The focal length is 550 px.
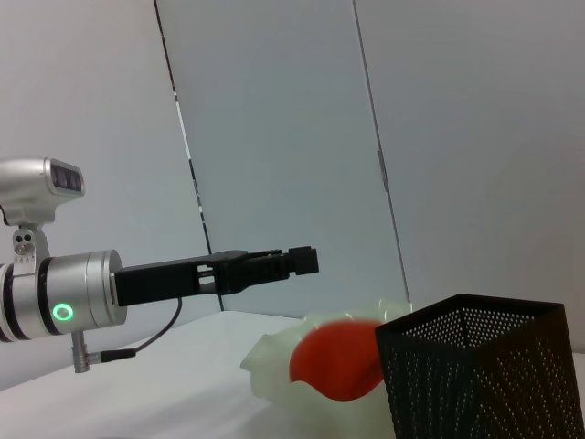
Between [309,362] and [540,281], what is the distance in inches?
9.09

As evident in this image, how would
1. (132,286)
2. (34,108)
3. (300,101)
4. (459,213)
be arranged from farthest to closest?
(34,108) > (300,101) > (459,213) > (132,286)

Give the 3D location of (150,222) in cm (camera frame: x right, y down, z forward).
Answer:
(-23.6, 0.3, 88.4)

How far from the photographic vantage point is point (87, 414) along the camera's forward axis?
0.587m

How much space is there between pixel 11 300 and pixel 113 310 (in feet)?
0.224

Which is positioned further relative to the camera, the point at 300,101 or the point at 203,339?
the point at 203,339

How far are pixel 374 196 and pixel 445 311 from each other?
31.6 cm

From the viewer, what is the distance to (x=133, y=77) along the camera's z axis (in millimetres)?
872

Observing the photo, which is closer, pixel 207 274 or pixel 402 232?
pixel 207 274

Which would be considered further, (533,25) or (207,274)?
(533,25)

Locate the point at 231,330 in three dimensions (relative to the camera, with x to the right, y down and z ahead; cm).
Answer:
(-9.7, 16.0, 80.6)

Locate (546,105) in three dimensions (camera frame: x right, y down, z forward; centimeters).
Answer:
(21.1, -9.9, 47.8)

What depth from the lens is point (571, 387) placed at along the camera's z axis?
0.286 metres

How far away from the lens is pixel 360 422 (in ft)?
1.244

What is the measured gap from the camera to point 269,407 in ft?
1.667

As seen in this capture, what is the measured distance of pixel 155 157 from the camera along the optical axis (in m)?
0.891

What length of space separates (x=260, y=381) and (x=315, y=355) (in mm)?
50

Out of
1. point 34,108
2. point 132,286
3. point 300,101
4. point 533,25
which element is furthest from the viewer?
point 34,108

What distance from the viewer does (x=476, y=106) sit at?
526 mm

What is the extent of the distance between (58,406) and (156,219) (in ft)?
1.106

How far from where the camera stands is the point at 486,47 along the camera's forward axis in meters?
0.506

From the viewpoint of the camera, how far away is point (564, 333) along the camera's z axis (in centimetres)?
28.4

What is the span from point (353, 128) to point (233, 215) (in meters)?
0.294
